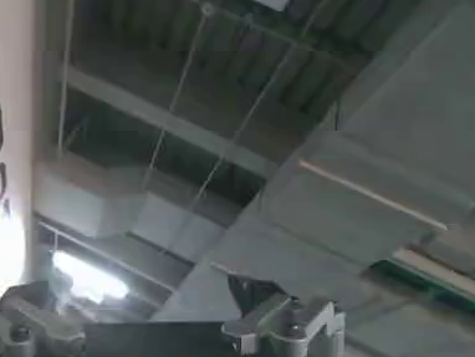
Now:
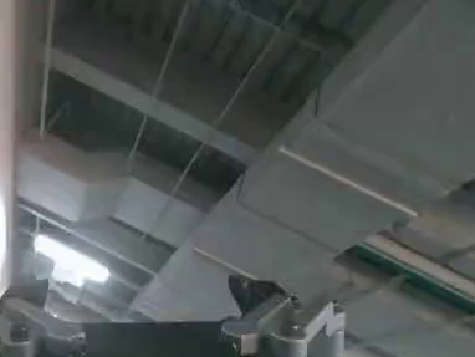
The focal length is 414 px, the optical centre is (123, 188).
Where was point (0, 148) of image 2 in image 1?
[19, 166]
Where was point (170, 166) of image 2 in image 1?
[189, 181]
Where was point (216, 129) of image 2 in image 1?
[235, 144]
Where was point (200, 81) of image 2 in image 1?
[217, 96]
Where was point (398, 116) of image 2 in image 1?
[422, 127]
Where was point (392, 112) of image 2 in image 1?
[416, 123]
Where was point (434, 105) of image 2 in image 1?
[460, 115]
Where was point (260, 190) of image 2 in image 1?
[281, 205]
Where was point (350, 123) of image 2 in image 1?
[372, 136]
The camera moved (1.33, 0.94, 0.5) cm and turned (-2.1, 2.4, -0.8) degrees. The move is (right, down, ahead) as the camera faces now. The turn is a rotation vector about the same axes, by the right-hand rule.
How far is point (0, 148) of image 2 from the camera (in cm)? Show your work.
Same point in image 1: (19, 166)
Lens distortion: small
Corrected for the turn = (19, 166) rotated by (2.1, -2.4, 0.8) degrees = (0, 149)
Shift in y = 149 - 148 = 1 px, too small to triangulate
Depth by eye ≈ 494.4 cm
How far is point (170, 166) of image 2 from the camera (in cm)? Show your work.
Same point in image 1: (189, 181)
Lens distortion: small
Corrected for the turn = (189, 181) rotated by (2.1, -2.4, 0.8) degrees = (172, 167)
Shift in x = 172 - 170 = 2 px, too small to triangulate
Depth by eye ≈ 547.7 cm
